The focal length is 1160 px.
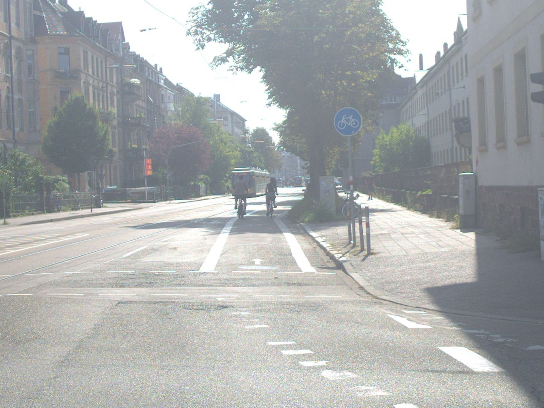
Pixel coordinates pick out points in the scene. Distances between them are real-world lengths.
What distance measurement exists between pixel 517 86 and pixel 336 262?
4908mm

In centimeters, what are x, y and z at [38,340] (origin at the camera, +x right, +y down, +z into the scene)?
(-221, 128, 1106)

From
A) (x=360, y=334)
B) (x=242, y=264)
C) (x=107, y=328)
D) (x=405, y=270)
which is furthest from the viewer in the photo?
(x=242, y=264)

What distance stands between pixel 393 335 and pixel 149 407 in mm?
4101

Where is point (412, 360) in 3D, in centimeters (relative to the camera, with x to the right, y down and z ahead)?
(113, 125, 936)

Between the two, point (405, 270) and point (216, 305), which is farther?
point (405, 270)

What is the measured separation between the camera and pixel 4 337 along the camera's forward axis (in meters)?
11.3

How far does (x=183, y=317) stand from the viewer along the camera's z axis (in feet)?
42.4

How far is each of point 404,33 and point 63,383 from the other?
158 ft

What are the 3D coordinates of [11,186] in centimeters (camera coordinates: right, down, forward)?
(-1308, -88, 5855)

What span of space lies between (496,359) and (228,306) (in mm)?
5185

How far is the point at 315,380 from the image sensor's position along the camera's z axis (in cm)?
847

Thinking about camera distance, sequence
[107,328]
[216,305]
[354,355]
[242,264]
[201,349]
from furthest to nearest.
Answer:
[242,264]
[216,305]
[107,328]
[201,349]
[354,355]

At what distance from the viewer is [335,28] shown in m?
45.3

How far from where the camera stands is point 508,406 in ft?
24.8

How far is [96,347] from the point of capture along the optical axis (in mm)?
10655

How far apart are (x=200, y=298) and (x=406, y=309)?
280 centimetres

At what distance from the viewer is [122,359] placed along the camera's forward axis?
979 centimetres

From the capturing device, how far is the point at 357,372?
28.7ft

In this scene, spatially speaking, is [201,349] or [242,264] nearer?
[201,349]

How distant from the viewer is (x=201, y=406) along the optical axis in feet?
25.0

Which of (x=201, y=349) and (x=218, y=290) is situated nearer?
(x=201, y=349)

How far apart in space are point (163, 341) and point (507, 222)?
13.0m
